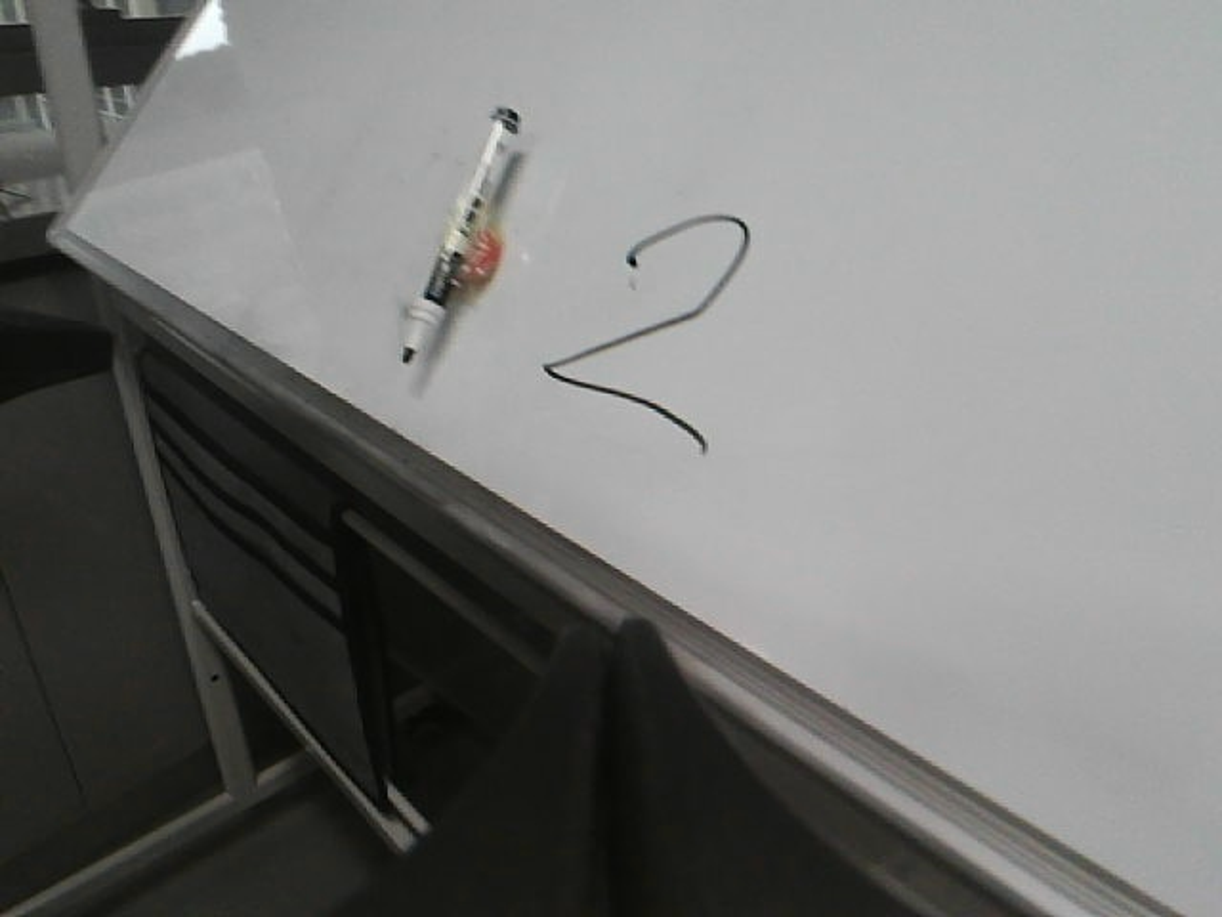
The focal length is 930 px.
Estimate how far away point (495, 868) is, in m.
0.07
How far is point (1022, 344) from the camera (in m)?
0.29
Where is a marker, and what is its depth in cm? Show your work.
Pixel: (426, 314)
Opposite edges: (404, 362), (513, 109)
Apparent size = sqrt((513 - 404)^2 + (362 - 109)^2) = 275 px
True size ≈ 13.6 cm
Distance from the camera = focal length * true size / apparent size = 930 * 13.6 / 275 = 46.0 cm
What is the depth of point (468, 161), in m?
0.51
